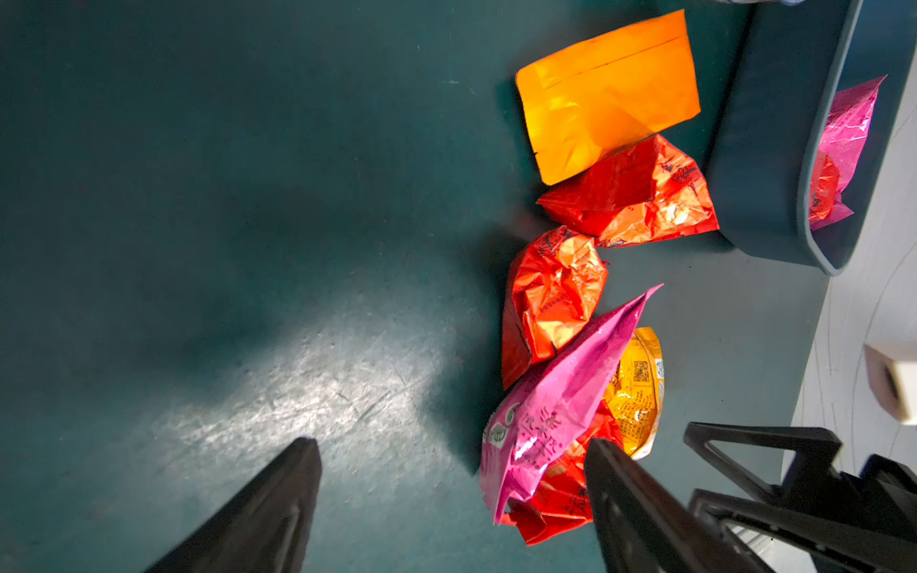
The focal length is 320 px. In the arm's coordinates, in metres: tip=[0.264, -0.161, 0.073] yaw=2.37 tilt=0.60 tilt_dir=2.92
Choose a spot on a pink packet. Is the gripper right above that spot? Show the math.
Pink packet: pixel (561, 396)
Spot straight below the gripper: (385, 372)
Error right in the image ~ 0.075 m
Error up in the image ~ -0.014 m
Image right, in the arm's axes = (cos(yaw), sin(yaw)) = (cos(2.37), sin(2.37)) = (-0.717, 0.697)
Image up, in the arm's axes = (-sin(yaw), cos(yaw)) = (-0.697, -0.717)
Move = error right * image right + error up * image up = 0.075 * (-0.717, 0.697) + (-0.014) * (-0.697, -0.717) = (-0.044, 0.062) m
Target = tip + move = (0.264, -0.161) + (-0.044, 0.062) = (0.220, -0.099) m
Distance to move = sqrt((-0.044)**2 + 0.062**2) = 0.076 m
Lined up (within 0.02 m)? 0.076 >= 0.02, so no
